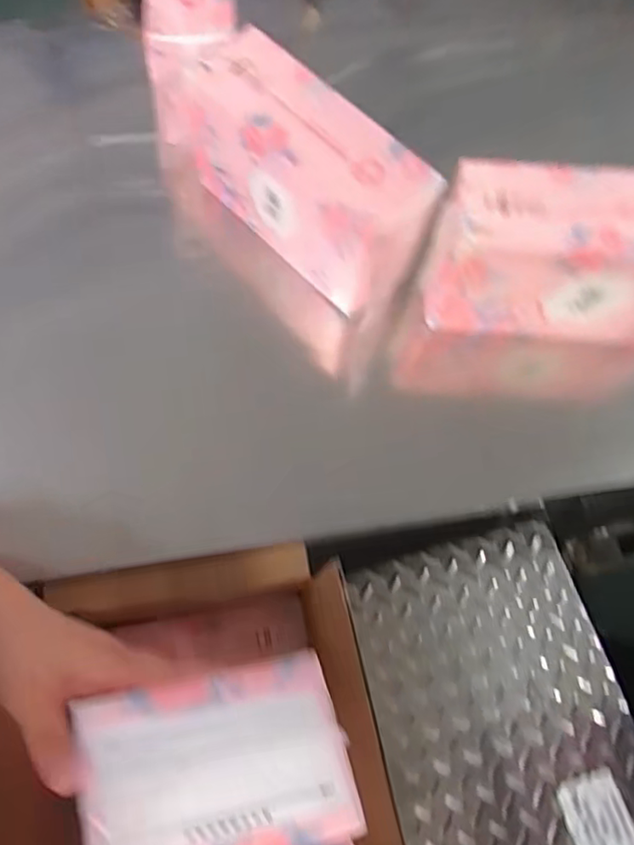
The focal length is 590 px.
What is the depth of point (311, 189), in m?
0.531
